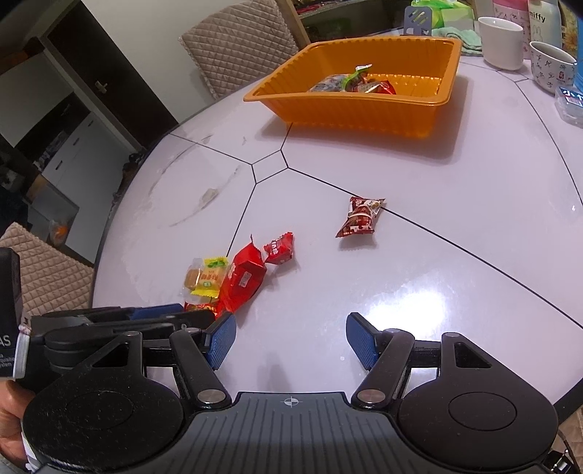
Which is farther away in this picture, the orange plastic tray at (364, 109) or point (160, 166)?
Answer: point (160, 166)
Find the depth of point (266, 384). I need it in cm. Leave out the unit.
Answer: 20.6
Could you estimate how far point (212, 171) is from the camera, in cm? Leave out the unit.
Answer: 40.1
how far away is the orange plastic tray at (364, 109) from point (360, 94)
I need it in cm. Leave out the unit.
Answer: 2.8
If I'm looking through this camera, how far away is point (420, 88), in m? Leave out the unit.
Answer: 0.318
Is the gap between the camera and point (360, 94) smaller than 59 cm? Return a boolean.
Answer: true
